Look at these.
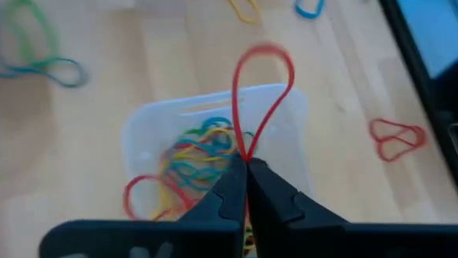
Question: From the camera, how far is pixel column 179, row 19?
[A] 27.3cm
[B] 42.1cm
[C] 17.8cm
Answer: A

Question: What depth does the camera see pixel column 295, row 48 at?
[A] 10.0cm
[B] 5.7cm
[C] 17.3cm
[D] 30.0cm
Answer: D

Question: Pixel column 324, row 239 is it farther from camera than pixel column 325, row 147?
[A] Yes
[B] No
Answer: B

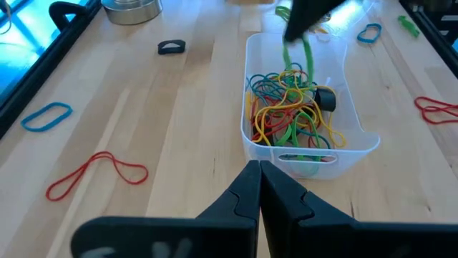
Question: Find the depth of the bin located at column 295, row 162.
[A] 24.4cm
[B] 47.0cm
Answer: A

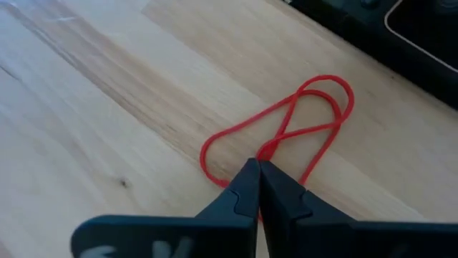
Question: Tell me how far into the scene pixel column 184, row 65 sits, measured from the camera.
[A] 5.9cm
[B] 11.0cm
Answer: B

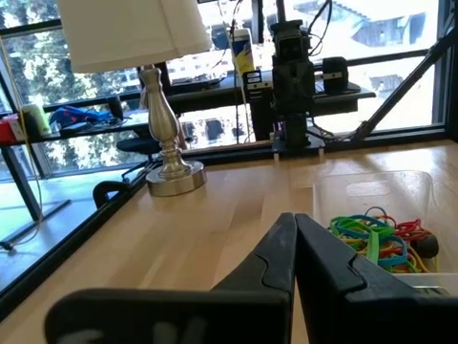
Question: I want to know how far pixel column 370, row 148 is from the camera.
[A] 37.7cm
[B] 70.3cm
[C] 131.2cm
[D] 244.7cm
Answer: B

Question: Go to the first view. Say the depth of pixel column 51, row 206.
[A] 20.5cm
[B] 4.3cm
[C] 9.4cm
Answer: A

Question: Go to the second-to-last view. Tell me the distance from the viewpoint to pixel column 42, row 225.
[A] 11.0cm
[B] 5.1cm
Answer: A

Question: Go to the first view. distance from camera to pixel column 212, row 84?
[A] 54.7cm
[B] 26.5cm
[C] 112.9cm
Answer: B

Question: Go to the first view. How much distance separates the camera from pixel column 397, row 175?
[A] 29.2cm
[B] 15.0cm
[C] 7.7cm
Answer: A

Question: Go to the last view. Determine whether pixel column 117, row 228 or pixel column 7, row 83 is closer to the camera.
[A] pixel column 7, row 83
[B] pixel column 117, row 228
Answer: B

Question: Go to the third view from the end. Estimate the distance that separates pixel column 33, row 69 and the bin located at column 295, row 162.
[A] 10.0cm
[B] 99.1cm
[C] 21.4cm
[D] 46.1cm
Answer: D

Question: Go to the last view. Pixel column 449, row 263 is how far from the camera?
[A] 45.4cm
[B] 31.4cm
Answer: B

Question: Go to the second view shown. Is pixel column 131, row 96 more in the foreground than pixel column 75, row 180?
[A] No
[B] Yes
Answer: A

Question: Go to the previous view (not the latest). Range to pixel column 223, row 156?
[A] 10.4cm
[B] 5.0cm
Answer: A

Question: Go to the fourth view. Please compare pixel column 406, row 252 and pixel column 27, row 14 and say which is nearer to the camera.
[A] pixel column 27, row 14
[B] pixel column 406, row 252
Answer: B

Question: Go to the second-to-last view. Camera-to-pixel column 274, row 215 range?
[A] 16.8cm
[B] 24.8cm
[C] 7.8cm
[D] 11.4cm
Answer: C

